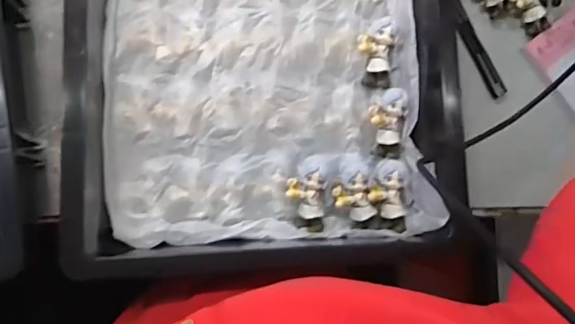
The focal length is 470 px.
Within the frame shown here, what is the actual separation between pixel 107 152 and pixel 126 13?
0.384 feet

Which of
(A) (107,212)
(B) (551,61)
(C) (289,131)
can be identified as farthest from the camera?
(B) (551,61)

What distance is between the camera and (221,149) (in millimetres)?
412

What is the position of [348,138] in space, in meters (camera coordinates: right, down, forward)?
(0.054, -0.021, 0.423)

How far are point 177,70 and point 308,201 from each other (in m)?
0.159

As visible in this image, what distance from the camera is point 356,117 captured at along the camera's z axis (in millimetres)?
428

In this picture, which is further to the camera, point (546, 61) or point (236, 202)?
point (546, 61)

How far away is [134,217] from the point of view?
1.192ft

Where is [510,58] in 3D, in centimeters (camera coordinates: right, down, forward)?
(22.3, -10.3, 47.3)

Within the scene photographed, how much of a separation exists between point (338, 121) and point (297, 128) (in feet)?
0.123

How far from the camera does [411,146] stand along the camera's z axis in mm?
417

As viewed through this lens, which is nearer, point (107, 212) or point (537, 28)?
point (107, 212)

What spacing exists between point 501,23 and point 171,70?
1.082 ft

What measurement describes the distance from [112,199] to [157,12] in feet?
0.533

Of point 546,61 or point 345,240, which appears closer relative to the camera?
point 345,240

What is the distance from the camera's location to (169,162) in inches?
15.40

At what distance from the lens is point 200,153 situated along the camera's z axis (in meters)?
0.405

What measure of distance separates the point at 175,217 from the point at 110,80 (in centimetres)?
12.3

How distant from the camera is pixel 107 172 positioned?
1.254ft

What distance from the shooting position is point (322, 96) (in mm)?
422

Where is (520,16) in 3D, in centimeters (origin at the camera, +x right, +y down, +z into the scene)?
(23.3, -14.6, 47.3)

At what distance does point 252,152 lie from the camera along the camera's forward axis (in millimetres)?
410

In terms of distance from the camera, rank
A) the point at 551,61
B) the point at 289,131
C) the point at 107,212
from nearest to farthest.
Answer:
the point at 107,212 → the point at 289,131 → the point at 551,61
